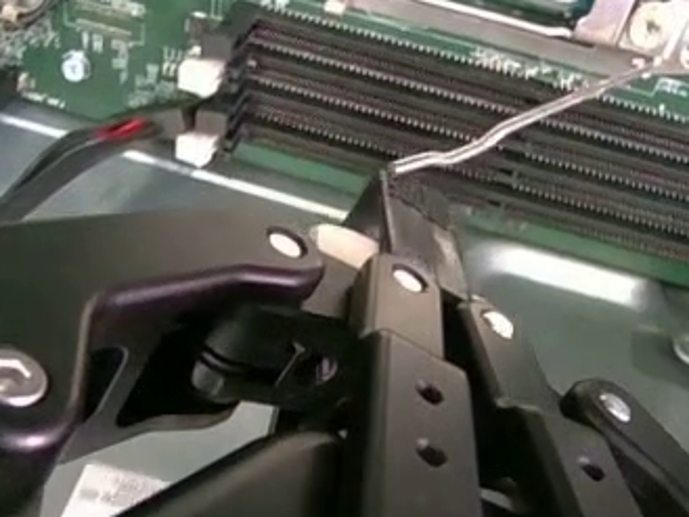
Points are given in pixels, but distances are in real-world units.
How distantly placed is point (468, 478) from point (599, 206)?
0.460 ft

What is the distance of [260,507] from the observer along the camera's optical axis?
0.251 feet

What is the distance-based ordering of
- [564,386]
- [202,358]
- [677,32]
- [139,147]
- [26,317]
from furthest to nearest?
[139,147] → [564,386] → [677,32] → [202,358] → [26,317]

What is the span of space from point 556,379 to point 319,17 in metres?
0.104

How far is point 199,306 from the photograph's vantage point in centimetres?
10.1

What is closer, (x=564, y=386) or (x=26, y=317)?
(x=26, y=317)

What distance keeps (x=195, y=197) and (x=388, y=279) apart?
0.373 ft

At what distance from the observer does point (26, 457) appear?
0.068m

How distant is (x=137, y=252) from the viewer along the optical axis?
0.096 metres

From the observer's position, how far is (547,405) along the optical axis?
0.115 m

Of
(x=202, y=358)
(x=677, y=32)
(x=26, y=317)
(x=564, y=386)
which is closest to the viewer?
(x=26, y=317)

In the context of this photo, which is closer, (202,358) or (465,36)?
(202,358)

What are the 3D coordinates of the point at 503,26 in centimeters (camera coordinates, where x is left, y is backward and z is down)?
(-3.5, -18.6, -5.2)

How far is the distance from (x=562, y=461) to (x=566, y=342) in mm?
122

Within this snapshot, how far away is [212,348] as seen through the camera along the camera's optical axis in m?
0.110

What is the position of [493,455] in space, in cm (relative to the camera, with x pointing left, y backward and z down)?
(-1.9, -10.5, 2.5)

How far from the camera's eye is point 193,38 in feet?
0.681

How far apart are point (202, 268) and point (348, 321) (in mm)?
24

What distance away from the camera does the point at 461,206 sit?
220 millimetres

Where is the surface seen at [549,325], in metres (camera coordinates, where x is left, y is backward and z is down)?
(-0.053, -0.214, 0.017)

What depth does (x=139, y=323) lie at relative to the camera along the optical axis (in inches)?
3.68

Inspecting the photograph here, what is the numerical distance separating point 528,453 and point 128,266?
5.1 centimetres
